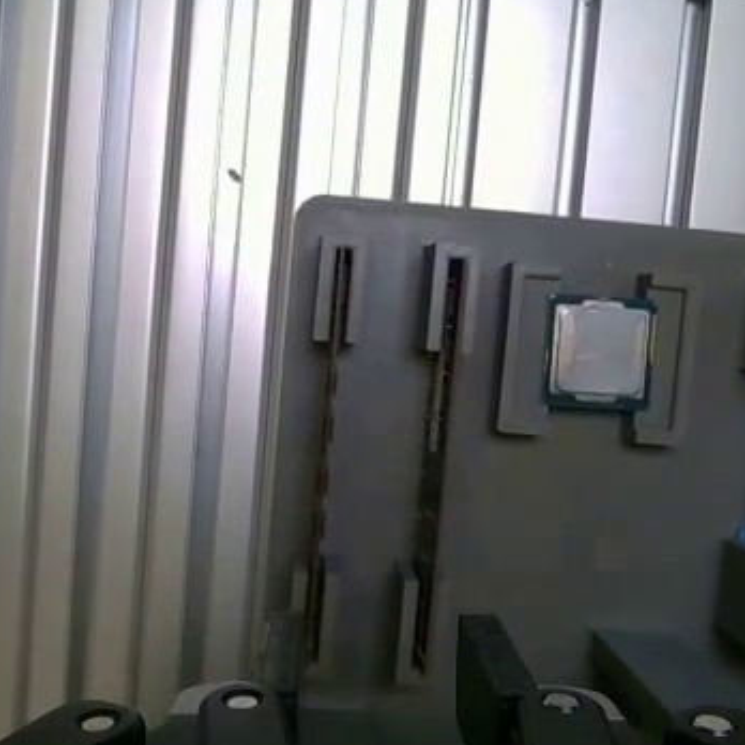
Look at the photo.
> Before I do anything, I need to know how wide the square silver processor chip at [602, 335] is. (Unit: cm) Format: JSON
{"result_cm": 3.4}
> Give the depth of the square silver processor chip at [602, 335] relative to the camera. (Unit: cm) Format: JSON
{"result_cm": 28.1}
